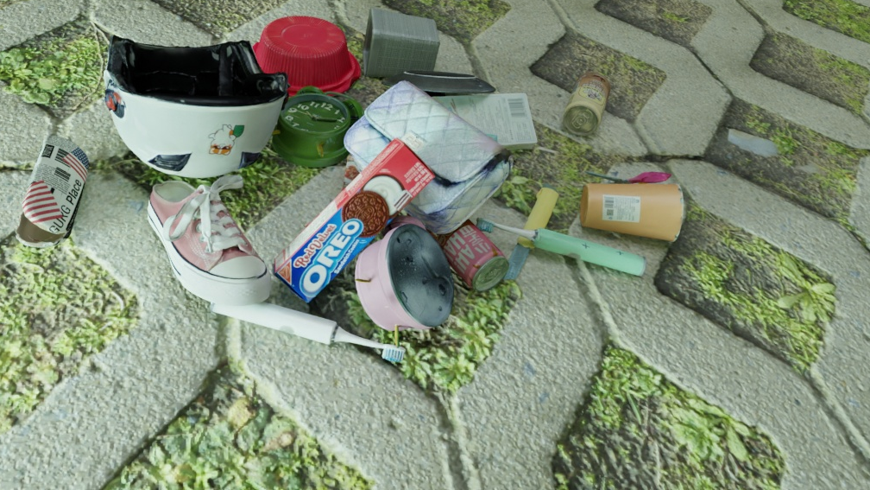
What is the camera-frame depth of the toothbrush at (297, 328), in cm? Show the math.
Edge pixels: (211, 304), (402, 357)
Actual span across the line of sight ≈ 21.9 cm
Apparent span = √((402 - 211)² + (357 - 304)²) = 198 px
Focal length ≈ 790 px
Distance = focal length × actual span / apparent span = 790 × 21.9 / 198 = 87.4 cm
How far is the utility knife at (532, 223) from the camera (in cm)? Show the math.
Edge pixels: (551, 188), (510, 280)
Actual span across the line of sight ≈ 13.3 cm
Apparent span = √((551 - 510)² + (280 - 188)²) = 101 px
Distance = focal length × actual span / apparent span = 790 × 13.3 / 101 = 104.0 cm
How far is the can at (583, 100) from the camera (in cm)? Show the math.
Edge pixels: (600, 74), (574, 134)
Actual span across the line of sight ≈ 10.5 cm
Apparent span = √((600 - 574)² + (134 - 74)²) = 65 px
Distance = focal length × actual span / apparent span = 790 × 10.5 / 65 = 127.6 cm
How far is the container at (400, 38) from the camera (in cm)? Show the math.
Edge pixels: (364, 43), (439, 43)
Actual span across the line of sight ≈ 12.5 cm
Apparent span = 439 - 364 = 75 px
Distance = focal length × actual span / apparent span = 790 × 12.5 / 75 = 131.7 cm
